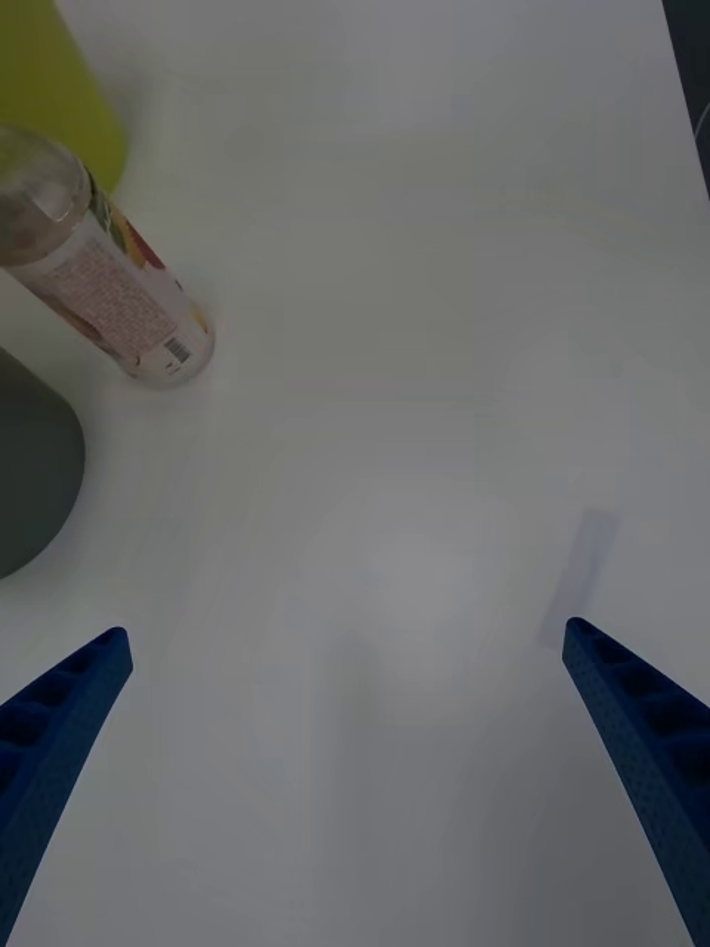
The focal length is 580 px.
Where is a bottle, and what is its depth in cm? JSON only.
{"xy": [55, 228], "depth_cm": 27.3}
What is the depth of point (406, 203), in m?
0.408
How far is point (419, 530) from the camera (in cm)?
34.1
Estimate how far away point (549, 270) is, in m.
0.372
